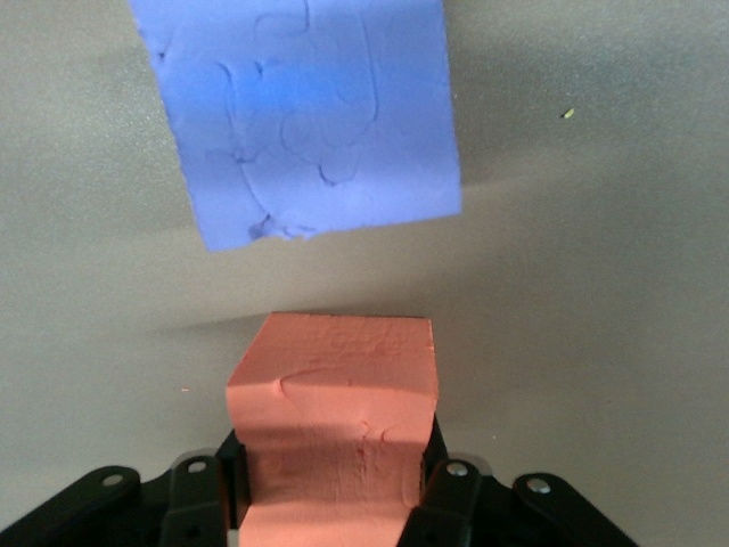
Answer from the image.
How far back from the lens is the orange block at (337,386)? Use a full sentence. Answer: The distance between the lens and the orange block at (337,386) is 12.3 centimeters.
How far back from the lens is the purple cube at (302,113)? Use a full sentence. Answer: The distance between the lens and the purple cube at (302,113) is 9.3 centimeters.
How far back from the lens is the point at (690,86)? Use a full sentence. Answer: The distance between the lens and the point at (690,86) is 14.5 centimeters.
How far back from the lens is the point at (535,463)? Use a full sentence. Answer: The distance between the lens and the point at (535,463) is 20.4 centimeters.
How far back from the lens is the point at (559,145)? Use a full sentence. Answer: The distance between the lens and the point at (559,145) is 15.2 centimeters.
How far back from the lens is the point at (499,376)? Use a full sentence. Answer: The distance between the lens and the point at (499,376) is 18.6 centimeters.
